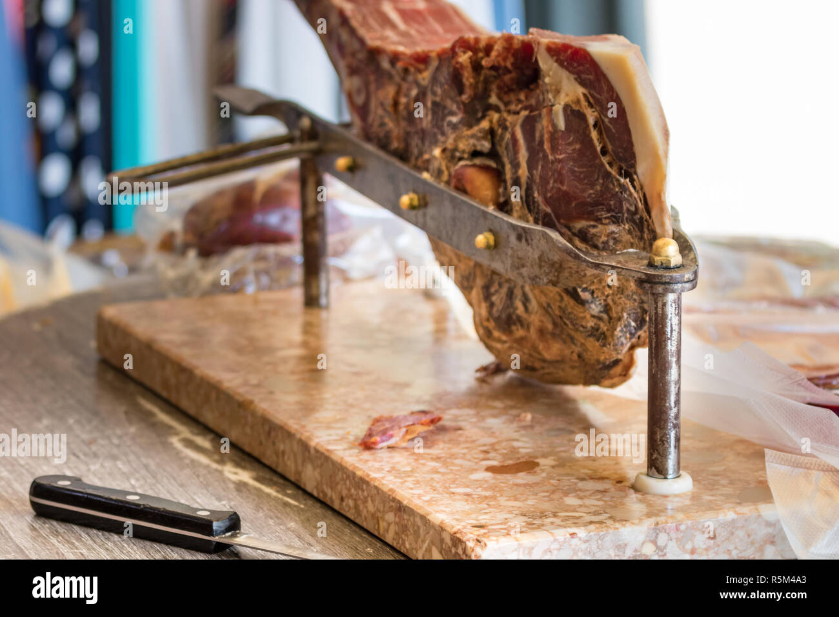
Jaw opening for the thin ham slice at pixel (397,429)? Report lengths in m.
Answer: About 0.017 meters.
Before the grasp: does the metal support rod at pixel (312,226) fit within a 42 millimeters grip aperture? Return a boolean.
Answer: True
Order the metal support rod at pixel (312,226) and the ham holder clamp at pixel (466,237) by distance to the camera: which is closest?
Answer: The nearer one is the ham holder clamp.
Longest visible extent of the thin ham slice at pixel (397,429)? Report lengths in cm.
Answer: I'd say 4.9 centimeters.
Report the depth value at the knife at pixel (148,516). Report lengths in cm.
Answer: Depth: 82.9 centimeters.
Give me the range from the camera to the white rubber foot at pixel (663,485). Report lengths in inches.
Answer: It's roughly 32.0 inches from the lens.
